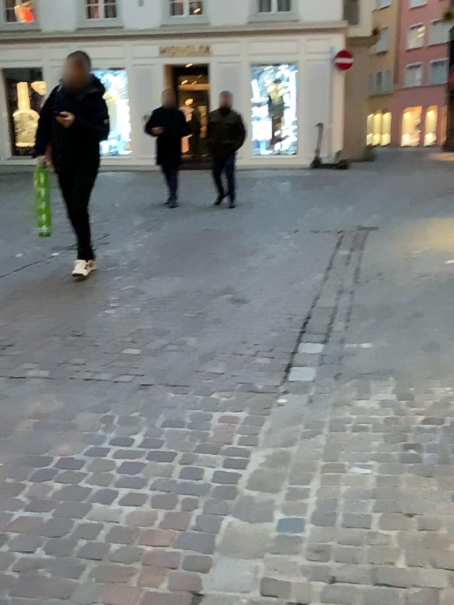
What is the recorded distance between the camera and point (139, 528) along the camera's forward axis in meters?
2.50

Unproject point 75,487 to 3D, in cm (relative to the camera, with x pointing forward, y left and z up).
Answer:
(276, 53, -65)

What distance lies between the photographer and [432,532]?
7.92 feet

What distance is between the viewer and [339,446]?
3.11 m

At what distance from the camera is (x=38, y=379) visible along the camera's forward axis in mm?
3913

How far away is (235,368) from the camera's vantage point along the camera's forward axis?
4131mm

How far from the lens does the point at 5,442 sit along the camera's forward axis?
10.3ft

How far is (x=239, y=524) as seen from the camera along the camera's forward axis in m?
2.53

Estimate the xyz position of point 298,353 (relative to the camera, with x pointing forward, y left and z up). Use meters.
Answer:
(4.39, -0.40, -0.29)

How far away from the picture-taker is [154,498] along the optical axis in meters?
2.69

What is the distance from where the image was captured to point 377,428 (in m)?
3.28

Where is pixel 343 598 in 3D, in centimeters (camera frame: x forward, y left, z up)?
(210, -32, -81)
